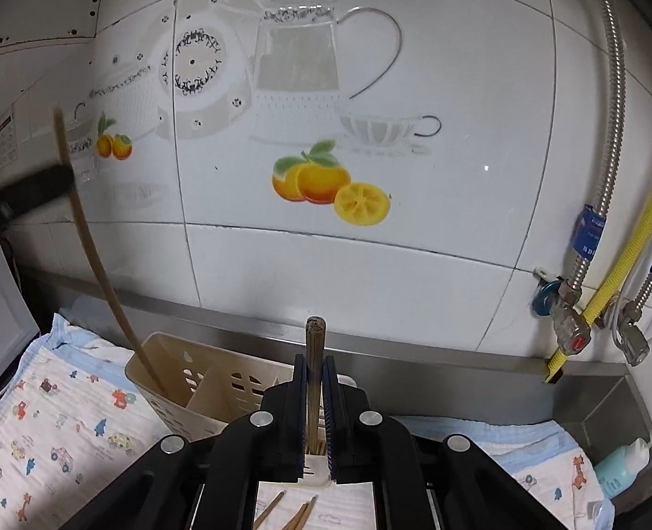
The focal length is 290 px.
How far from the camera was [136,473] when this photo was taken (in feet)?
0.15

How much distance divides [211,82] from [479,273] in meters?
0.29

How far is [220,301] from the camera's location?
12.32 inches

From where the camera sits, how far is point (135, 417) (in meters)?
0.28

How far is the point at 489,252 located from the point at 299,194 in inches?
6.94

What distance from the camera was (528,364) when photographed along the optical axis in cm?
26.7

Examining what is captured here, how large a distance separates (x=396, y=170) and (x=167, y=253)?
0.26 meters

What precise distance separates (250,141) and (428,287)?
20.5cm

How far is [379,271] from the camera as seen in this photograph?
0.26 metres

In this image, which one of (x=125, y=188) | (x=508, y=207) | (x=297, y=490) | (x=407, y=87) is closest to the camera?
(x=407, y=87)

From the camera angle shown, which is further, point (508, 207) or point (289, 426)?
point (508, 207)

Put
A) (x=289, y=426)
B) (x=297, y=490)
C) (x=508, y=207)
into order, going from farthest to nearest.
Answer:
(x=297, y=490) > (x=508, y=207) > (x=289, y=426)

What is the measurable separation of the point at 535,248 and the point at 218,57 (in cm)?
32.5

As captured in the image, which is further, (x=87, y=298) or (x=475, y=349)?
(x=87, y=298)

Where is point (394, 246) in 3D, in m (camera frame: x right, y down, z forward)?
(0.060, -0.017, 0.247)

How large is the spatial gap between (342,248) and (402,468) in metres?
0.21

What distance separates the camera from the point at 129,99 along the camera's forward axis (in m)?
0.20

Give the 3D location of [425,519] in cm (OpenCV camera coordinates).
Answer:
(2.2, 5.2, 3.9)

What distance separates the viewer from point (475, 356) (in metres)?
0.28

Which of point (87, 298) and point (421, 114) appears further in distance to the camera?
point (87, 298)

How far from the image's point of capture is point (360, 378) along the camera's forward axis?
0.30m

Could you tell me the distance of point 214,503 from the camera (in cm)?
4.2

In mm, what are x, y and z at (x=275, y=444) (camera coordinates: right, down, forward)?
(-14, 50, 68)
